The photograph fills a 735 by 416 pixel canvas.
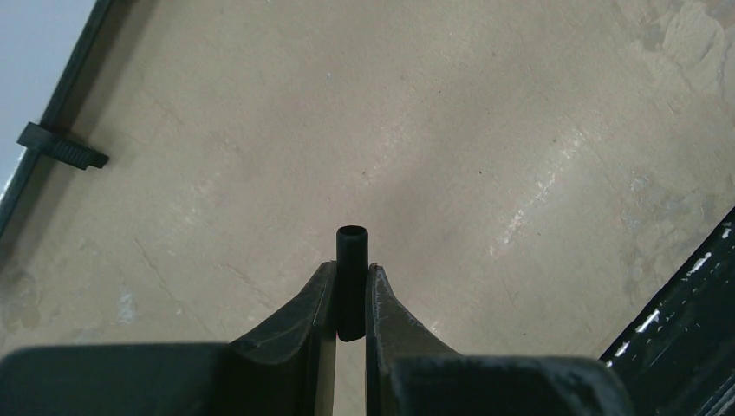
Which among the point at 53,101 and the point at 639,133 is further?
the point at 639,133

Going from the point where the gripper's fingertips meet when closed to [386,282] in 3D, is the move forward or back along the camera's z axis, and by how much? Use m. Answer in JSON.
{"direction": "back", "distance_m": 0.026}

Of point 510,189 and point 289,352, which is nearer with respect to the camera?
point 289,352

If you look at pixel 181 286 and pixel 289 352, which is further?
pixel 181 286

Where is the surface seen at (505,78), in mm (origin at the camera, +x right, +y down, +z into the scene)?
(79, -80, 222)

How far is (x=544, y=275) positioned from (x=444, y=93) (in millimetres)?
127

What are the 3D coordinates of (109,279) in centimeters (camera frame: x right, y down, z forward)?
(-16.7, 4.3, 23.3)

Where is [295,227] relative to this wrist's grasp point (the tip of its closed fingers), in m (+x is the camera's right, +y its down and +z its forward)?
(-0.040, -0.014, 0.080)

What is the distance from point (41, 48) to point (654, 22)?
34.0 cm

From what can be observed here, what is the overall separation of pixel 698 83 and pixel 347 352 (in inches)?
10.49

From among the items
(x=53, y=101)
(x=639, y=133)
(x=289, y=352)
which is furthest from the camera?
(x=639, y=133)

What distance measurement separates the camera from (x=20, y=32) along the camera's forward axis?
185mm

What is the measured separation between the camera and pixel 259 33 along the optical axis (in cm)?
22.4

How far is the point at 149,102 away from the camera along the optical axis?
22.7 cm

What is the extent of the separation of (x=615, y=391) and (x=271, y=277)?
0.711ft

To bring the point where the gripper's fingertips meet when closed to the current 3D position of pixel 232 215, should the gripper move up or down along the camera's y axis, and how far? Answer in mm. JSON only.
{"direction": "up", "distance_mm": 22}

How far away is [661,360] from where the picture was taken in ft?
0.73

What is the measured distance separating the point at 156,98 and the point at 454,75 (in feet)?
0.60

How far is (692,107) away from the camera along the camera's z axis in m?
0.22

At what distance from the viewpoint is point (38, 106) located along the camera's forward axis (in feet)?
0.64

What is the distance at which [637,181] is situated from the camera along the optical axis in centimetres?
22.3

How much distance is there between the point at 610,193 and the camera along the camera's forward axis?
8.82 inches

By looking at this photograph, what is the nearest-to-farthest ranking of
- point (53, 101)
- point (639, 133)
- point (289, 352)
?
point (289, 352)
point (53, 101)
point (639, 133)

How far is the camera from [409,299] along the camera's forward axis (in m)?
0.23

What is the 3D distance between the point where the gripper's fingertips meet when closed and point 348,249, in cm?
2.5

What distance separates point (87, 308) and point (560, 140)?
1.024 ft

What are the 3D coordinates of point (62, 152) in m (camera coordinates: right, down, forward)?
(-0.169, -0.032, 0.201)
